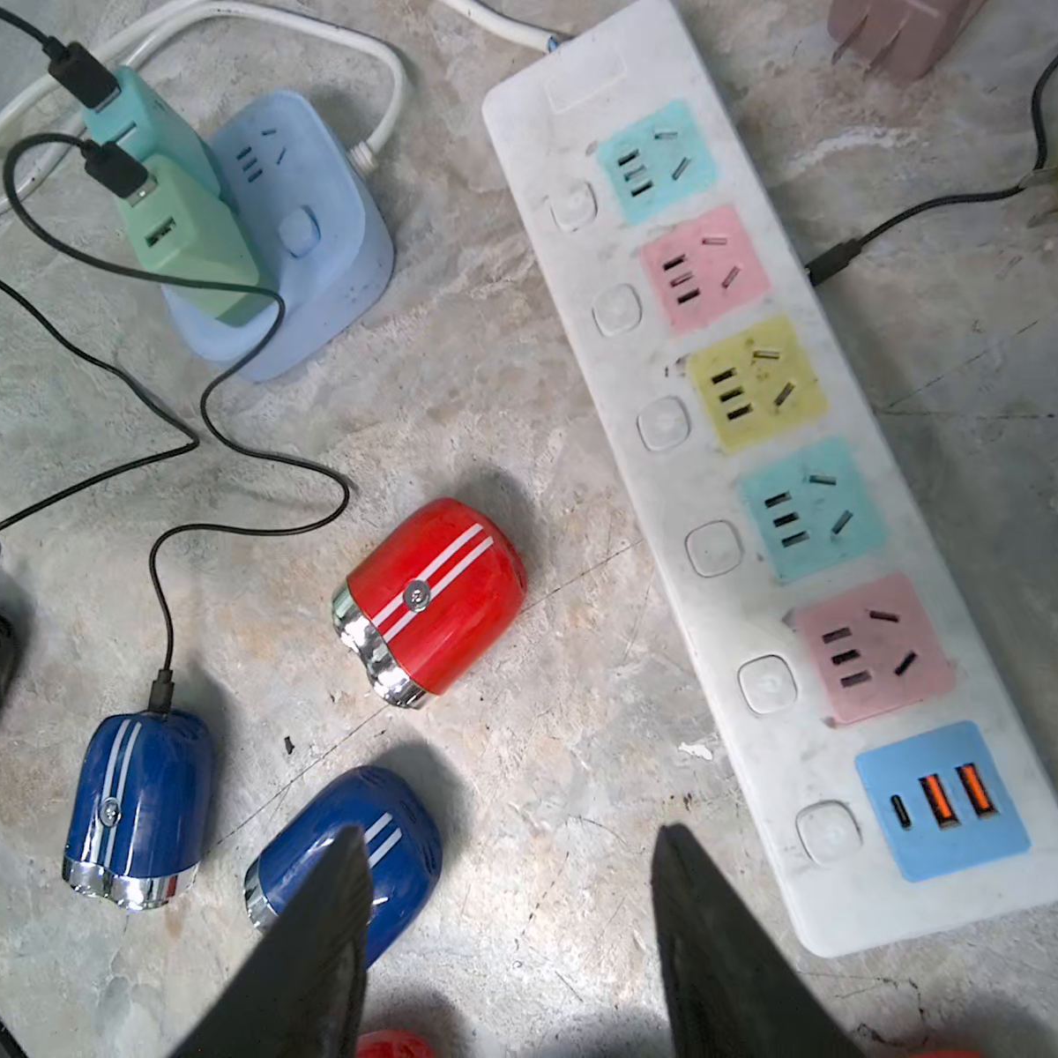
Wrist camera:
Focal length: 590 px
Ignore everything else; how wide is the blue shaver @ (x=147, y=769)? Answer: 52 mm
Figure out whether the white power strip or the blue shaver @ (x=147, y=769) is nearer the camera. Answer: the white power strip
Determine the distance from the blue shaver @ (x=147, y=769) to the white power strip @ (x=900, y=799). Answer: 271 mm
